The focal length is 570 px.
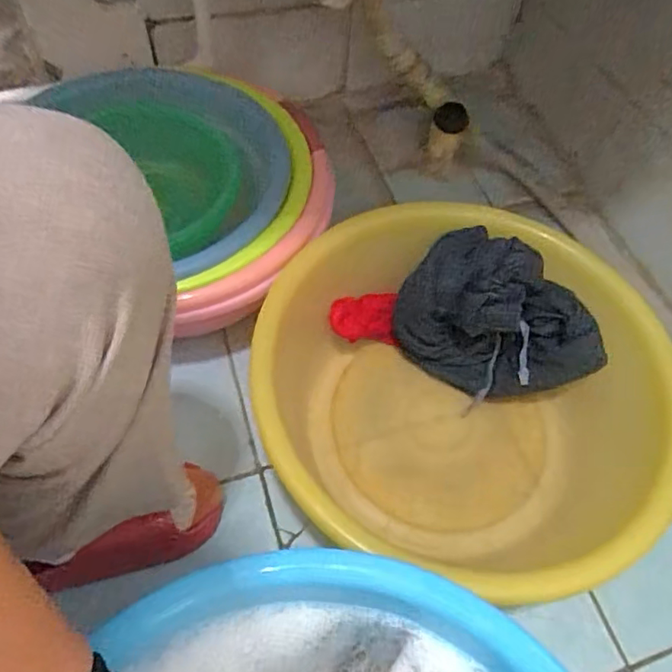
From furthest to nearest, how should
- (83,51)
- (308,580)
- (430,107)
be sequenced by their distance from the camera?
(430,107) → (83,51) → (308,580)

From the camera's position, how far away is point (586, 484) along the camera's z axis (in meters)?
0.627

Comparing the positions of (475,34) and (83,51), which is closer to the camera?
(83,51)

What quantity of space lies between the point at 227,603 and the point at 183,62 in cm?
69.8

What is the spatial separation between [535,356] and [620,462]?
0.144m

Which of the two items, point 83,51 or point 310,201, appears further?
point 83,51

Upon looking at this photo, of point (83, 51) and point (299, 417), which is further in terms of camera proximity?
point (83, 51)

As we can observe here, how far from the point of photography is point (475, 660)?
16.61 inches

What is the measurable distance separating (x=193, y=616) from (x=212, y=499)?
0.191 m

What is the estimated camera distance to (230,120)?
71.7 centimetres

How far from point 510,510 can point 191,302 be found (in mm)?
409

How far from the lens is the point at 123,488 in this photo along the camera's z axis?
452 millimetres

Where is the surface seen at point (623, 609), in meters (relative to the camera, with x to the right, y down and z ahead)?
(0.294, 0.280, 0.586)

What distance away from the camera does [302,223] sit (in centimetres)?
63.5

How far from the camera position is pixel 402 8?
987mm

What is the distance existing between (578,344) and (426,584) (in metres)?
0.353

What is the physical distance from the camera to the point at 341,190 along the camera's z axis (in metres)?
0.935

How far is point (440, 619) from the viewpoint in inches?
16.59

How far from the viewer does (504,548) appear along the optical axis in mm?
611

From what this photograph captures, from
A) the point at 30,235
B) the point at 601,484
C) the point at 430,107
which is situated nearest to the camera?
the point at 30,235

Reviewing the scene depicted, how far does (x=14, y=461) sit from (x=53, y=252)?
0.433 ft

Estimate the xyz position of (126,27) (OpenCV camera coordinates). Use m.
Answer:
(-0.291, -0.430, 0.796)

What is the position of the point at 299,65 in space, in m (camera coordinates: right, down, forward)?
(-0.061, -0.454, 0.962)
